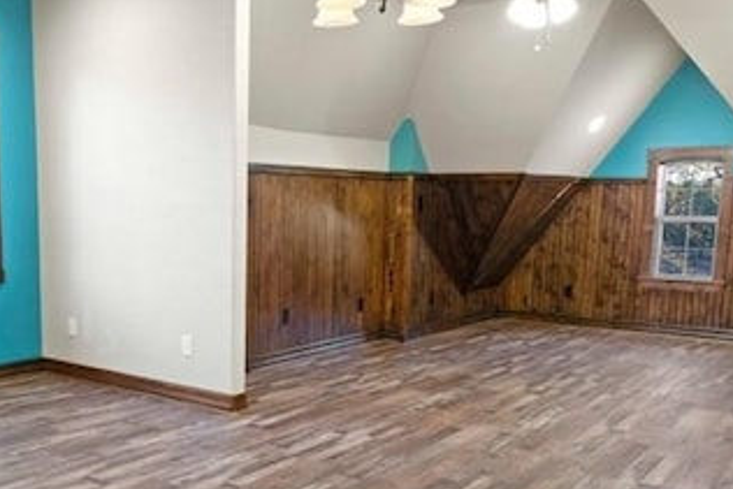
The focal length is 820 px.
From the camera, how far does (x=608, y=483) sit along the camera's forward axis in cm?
398

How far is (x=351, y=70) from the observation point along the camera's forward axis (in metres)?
6.60

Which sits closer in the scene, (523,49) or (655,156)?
(523,49)

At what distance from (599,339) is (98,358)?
4.99 m

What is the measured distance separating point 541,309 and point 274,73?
4.86 m

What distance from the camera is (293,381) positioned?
5943mm

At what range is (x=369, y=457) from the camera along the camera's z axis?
4165 mm

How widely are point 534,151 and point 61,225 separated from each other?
4428mm

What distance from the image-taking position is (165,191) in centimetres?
513

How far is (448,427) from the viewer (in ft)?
15.8

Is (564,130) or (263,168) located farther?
(564,130)

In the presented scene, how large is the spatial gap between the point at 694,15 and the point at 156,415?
189 inches

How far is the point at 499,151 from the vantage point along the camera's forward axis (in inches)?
316

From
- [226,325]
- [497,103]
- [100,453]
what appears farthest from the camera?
[497,103]

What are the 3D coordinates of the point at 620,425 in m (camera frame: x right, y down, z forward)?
(1.49, 1.09, 5.07)

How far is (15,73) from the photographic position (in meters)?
5.59

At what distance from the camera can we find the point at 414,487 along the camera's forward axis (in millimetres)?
3744

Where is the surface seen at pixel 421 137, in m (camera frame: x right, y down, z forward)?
(0.47, -0.98, 8.06)

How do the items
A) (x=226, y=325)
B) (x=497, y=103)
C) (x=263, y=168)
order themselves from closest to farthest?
(x=226, y=325) → (x=263, y=168) → (x=497, y=103)

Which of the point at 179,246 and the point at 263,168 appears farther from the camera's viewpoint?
the point at 263,168

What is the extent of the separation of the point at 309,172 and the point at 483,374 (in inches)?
84.4

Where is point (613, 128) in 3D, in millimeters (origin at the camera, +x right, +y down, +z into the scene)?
(2365, -1095, 8737)

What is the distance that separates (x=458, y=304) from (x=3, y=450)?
5.82 meters
